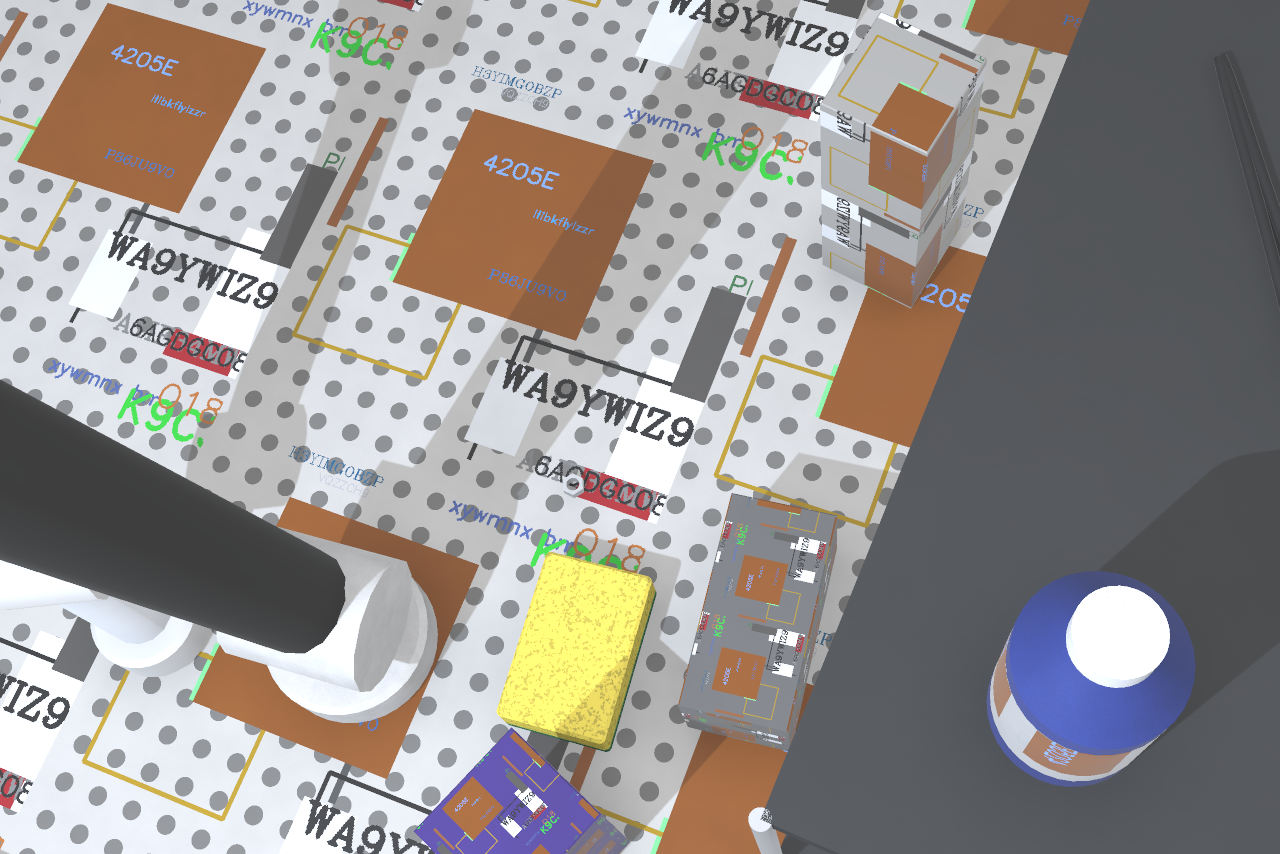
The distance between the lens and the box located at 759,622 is 92 cm.
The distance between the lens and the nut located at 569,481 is 103 cm.
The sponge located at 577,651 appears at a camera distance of 96 cm.
